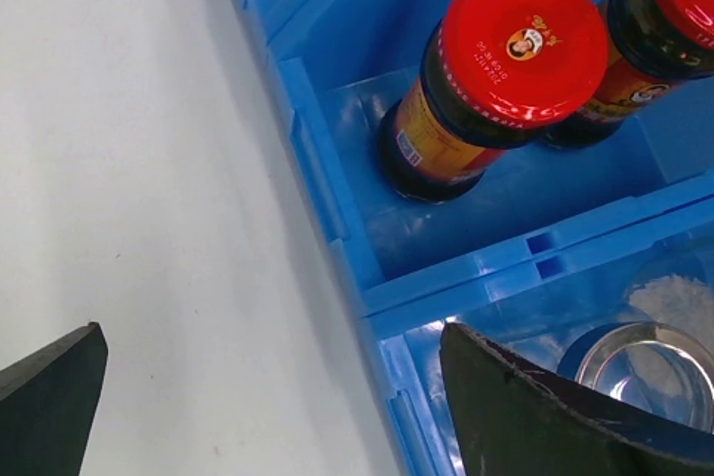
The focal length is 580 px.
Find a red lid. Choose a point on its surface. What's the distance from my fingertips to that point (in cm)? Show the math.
Where the fingertips would meet: at (270, 339), depth ~ 14.9 cm
Red lid: at (520, 39), depth ~ 22.4 cm
Forward = object depth - fingertip depth = 22.4 - 14.9 = 7.5 cm
Right of the fingertips ~ 9.7 cm
Down from the fingertips ~ -10.8 cm
Total distance = sqrt(forward**2 + right**2 + down**2) = sqrt(7.5**2 + 9.7**2 + (-10.8)**2) = 16.3 cm
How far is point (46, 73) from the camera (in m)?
0.352
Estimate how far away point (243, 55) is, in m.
0.363
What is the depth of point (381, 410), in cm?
33.3
